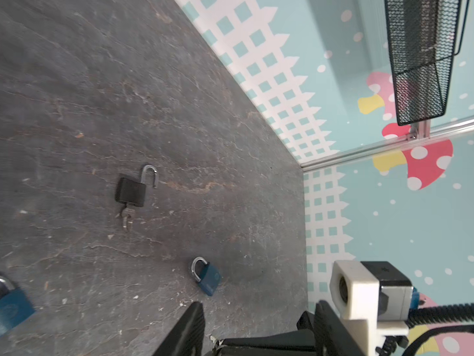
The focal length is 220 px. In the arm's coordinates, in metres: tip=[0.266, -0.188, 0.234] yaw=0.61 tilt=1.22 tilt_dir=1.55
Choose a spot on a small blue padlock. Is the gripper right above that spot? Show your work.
Small blue padlock: at (208, 279)
Where the gripper would land: (46, 302)
Gap right in the picture ≈ 0.194 m
Gap up in the picture ≈ 0.022 m
Picture right, in the arm's axes = (cos(yaw), sin(yaw)) = (cos(0.61), sin(0.61)) = (0.820, 0.573)
Picture up, in the arm's axes = (-sin(yaw), cos(yaw)) = (-0.573, 0.820)
Move = gap right · picture right + gap up · picture up = 0.194 · (0.820, 0.573) + 0.022 · (-0.573, 0.820) = (0.146, 0.129) m
Target = tip + move = (0.266, -0.188) + (0.146, 0.129) = (0.412, -0.059) m
Length of the move = √(0.146² + 0.129²) = 0.195 m
Lined up (within 0.02 m)? 0.195 ≥ 0.02, so no
